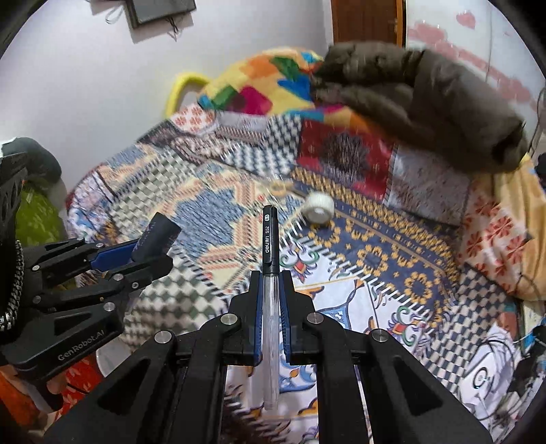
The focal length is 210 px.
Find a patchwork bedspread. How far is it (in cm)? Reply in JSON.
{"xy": [429, 253], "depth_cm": 21.8}
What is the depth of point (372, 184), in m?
0.345
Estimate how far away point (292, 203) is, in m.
0.300
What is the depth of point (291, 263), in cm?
24.5
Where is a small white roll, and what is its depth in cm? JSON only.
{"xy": [317, 208], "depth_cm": 25.0}
